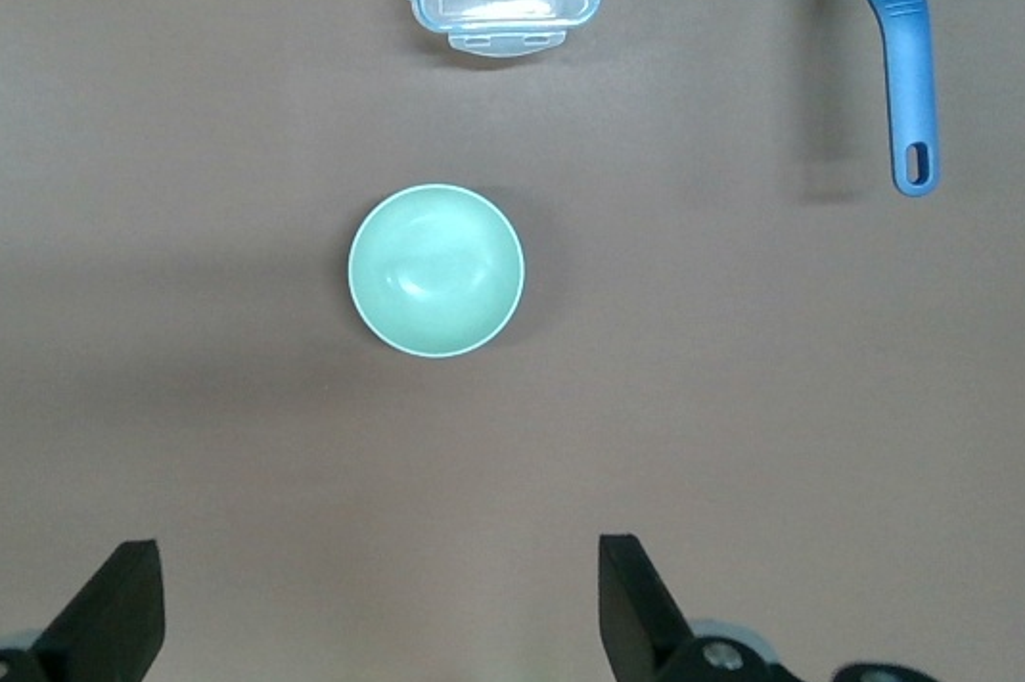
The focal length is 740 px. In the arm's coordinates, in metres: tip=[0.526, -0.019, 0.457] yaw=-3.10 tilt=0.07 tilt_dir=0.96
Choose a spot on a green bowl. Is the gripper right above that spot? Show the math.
Green bowl: pixel (435, 257)
Going straight down, the gripper lands at: (433, 262)
Offset right in the image ≈ 0.002 m
Offset up in the image ≈ 0.003 m
Image right, in the arm's axes = (cos(yaw), sin(yaw)) = (cos(-3.10), sin(-3.10)) = (-0.999, -0.042)
Image up, in the arm's axes = (-sin(yaw), cos(yaw)) = (0.042, -0.999)
Move = offset right · image right + offset up · image up = 0.002 · (-0.999, -0.042) + 0.003 · (0.042, -0.999) = (-0.002, -0.003) m
New position = tip + move = (0.526, -0.019) + (-0.002, -0.003) = (0.524, -0.022) m
Distance to move = √((-0.002)² + (-0.003)²) = 0.004 m
Lined up (within 0.02 m)? 0.004 < 0.02, so yes
